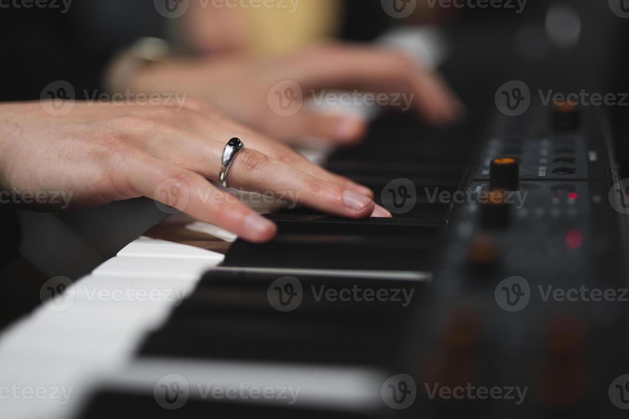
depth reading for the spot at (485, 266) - 27 centimetres.
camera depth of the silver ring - 34 centimetres.
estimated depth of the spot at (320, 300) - 27 centimetres.
